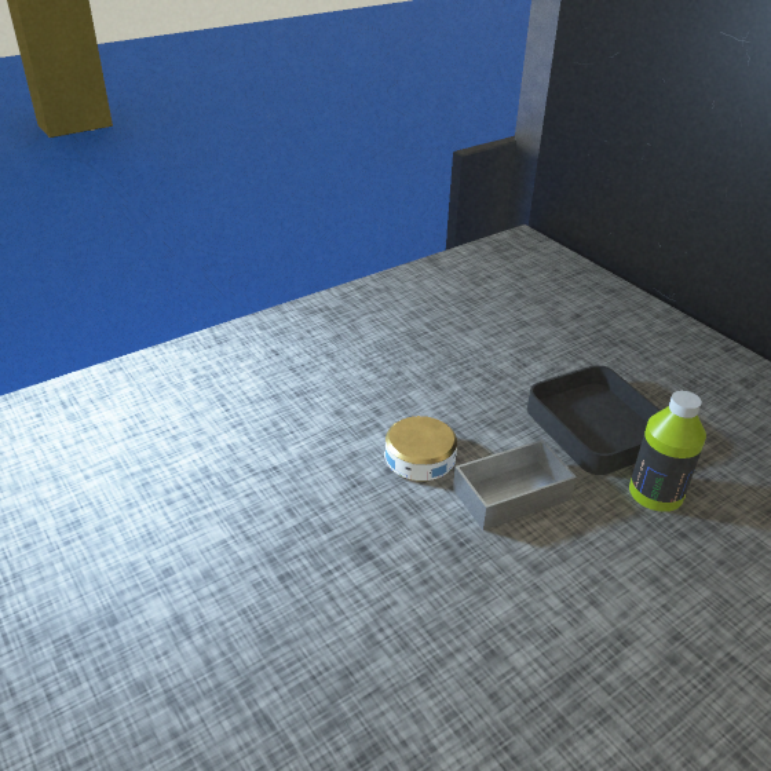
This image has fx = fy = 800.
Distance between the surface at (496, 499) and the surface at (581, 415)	0.198 meters
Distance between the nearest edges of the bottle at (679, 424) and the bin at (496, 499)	0.072 meters
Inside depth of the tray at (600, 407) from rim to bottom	0.028 meters
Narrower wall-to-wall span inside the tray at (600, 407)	0.123 meters
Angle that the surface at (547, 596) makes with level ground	0°
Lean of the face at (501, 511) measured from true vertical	0°
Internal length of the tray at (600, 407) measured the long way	0.145 meters
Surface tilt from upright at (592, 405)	90°
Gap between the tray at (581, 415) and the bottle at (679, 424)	0.017 meters
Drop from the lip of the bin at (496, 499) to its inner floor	0.033 meters
